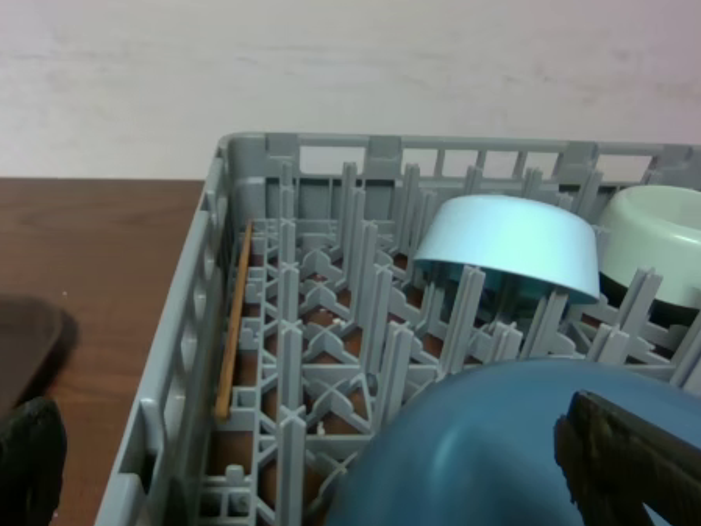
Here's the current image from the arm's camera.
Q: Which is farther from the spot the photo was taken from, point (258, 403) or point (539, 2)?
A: point (539, 2)
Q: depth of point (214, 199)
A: about 34.1 centimetres
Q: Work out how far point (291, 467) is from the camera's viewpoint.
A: about 20.9 centimetres
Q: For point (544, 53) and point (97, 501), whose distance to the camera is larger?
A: point (544, 53)
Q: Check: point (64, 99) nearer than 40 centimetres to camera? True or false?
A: false
